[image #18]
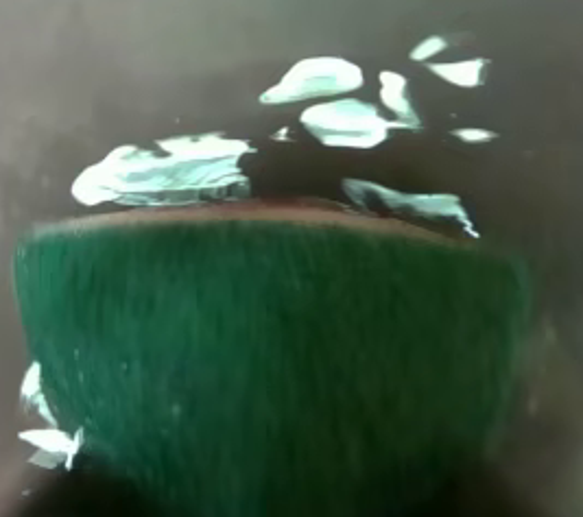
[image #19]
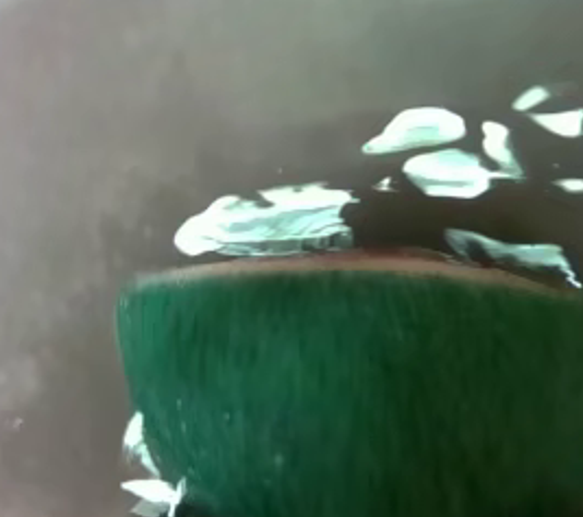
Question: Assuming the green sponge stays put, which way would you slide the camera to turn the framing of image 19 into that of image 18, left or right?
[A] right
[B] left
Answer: [A] right

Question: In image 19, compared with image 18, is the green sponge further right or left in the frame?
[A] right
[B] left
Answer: [A] right

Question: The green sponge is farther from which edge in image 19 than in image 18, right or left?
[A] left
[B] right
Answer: [A] left

